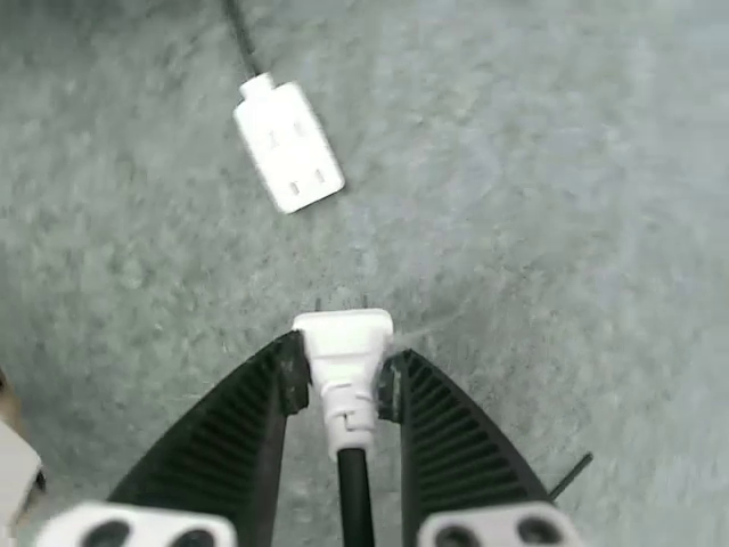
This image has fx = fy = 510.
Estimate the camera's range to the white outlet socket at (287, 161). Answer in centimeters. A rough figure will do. Approximately 22 cm
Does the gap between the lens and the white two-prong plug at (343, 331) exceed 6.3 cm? Yes
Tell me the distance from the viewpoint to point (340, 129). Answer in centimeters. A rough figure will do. Approximately 24 cm
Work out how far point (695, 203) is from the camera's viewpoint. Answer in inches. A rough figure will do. Approximately 12 in
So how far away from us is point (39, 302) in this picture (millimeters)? Approximately 226 mm
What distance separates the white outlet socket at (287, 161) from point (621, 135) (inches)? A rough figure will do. Approximately 7 in
